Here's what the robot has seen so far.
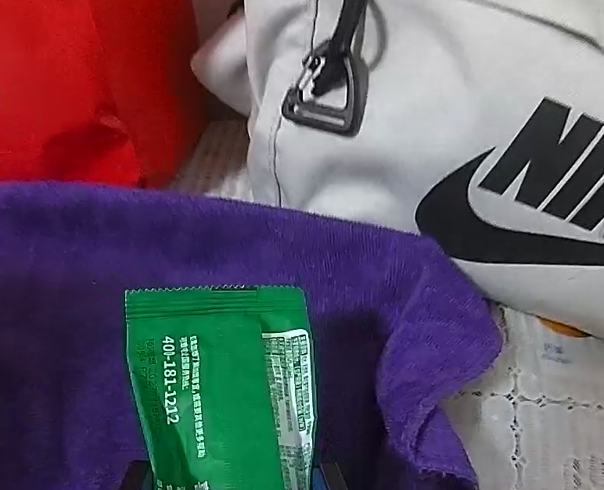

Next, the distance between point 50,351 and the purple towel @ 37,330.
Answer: 1.5 centimeters
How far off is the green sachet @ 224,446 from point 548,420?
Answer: 14.3 centimeters
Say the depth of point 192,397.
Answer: 11.7 centimeters
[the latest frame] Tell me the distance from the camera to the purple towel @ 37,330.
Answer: 19.5 centimeters
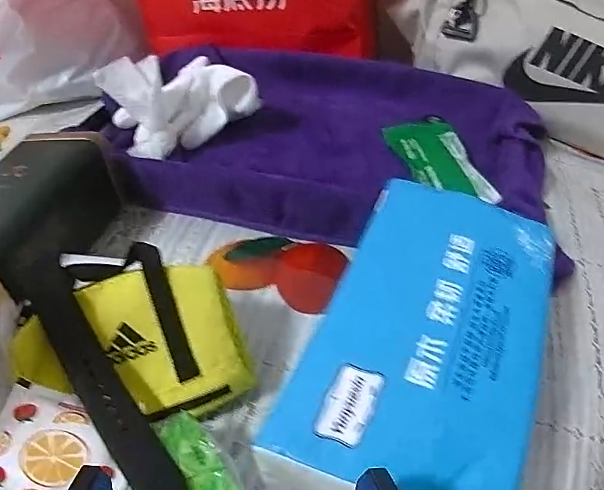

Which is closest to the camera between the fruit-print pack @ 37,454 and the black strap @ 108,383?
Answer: The fruit-print pack
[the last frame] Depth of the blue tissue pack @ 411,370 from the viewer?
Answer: 15.5 centimeters
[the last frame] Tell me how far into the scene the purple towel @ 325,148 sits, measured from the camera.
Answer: 35.9 centimeters
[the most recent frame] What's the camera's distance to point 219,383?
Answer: 20.3 centimeters
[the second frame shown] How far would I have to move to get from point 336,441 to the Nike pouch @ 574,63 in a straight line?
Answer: 37.5 centimeters
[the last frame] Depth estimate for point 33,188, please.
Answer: 24.8 centimeters
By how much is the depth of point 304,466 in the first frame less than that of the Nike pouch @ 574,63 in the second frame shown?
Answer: 23.4 centimeters
